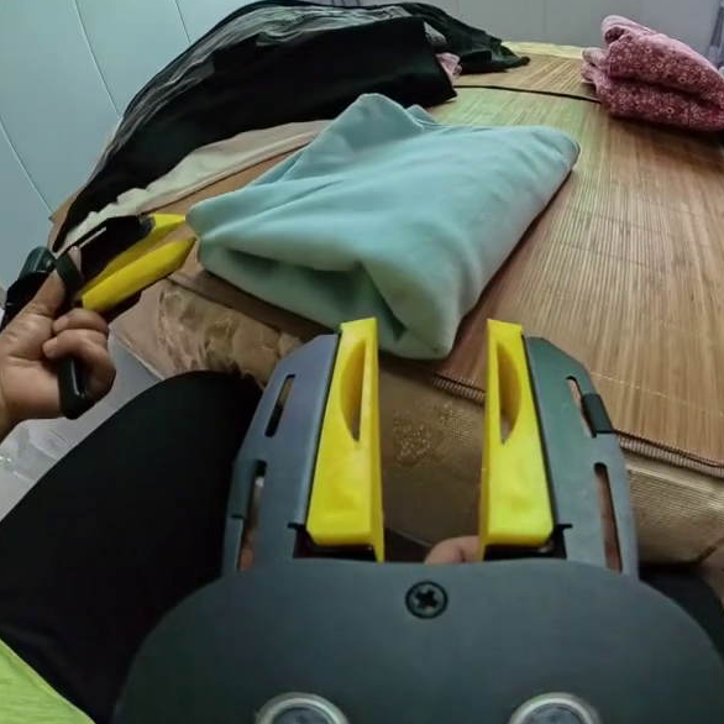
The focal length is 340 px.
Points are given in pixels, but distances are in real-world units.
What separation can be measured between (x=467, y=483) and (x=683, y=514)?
6.28 inches

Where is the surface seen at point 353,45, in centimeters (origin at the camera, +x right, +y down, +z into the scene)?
(-6.0, -74.3, 60.5)

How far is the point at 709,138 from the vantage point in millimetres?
391

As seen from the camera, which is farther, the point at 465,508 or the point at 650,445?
the point at 465,508

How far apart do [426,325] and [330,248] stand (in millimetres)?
96

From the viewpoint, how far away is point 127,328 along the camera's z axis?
562 millimetres

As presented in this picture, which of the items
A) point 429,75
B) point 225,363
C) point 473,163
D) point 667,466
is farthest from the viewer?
point 429,75

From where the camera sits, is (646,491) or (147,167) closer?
(646,491)

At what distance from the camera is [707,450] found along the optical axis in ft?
0.52

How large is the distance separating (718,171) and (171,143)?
120.6 cm

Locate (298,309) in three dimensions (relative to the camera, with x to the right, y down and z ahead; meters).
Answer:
(-0.059, -0.047, 0.311)

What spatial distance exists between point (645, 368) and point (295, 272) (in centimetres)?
31.5

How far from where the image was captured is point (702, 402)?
0.18 meters

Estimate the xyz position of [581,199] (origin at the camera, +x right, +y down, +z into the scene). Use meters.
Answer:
(0.274, -0.209, 0.344)

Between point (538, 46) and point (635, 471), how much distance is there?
1843mm

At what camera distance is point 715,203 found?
28.7 centimetres

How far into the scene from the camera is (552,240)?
0.31 m

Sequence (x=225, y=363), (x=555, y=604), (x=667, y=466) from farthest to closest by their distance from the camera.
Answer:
(x=225, y=363)
(x=667, y=466)
(x=555, y=604)

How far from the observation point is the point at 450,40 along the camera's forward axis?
750 mm

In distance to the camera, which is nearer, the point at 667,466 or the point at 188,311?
the point at 667,466

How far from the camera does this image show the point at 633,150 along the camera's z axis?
0.40m

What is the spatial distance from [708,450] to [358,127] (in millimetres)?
544

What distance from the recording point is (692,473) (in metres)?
0.15
